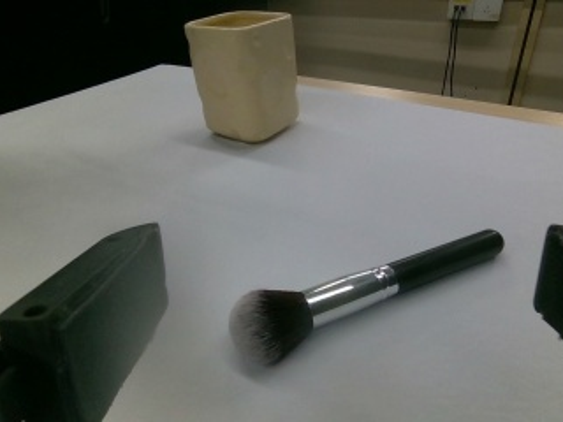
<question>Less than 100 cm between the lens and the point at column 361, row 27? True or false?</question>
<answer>False</answer>
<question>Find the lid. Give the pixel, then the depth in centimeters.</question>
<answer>Not in view</answer>
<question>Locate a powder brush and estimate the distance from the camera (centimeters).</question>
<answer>column 356, row 291, 19.3 cm</answer>
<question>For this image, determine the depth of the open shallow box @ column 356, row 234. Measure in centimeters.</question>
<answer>Not in this picture</answer>
